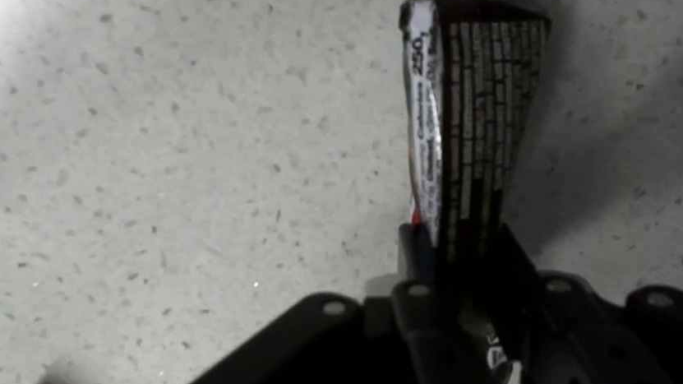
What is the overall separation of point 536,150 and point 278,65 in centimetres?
7.9

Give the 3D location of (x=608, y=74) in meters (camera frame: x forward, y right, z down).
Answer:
(0.168, 0.075, -0.033)

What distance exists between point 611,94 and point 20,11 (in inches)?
6.32

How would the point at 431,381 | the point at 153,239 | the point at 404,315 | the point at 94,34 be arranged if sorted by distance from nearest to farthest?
the point at 431,381 < the point at 404,315 < the point at 94,34 < the point at 153,239

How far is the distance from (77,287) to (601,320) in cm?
14.9

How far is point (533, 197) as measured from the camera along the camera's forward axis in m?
0.182

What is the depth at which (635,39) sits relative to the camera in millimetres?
165

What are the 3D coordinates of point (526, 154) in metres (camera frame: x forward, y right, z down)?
(0.176, 0.054, -0.011)

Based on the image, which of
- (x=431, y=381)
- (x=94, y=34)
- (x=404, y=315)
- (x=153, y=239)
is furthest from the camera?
(x=153, y=239)

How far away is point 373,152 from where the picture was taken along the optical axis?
0.173 meters

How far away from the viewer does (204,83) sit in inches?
6.43

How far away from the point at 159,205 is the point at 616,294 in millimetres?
148

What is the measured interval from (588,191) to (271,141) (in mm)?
97

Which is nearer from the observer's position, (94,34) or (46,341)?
(94,34)

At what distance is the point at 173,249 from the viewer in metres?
0.182

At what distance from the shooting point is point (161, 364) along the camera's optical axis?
19.7 cm

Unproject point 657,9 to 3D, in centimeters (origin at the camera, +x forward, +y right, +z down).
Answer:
(16.2, 8.5, -4.9)

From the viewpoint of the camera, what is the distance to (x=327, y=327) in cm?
11.3

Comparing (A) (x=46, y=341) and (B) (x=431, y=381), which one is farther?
(A) (x=46, y=341)

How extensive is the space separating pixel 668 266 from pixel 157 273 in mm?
163

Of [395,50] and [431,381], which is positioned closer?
[431,381]

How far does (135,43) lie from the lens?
0.519 feet

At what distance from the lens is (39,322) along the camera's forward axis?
0.620 ft
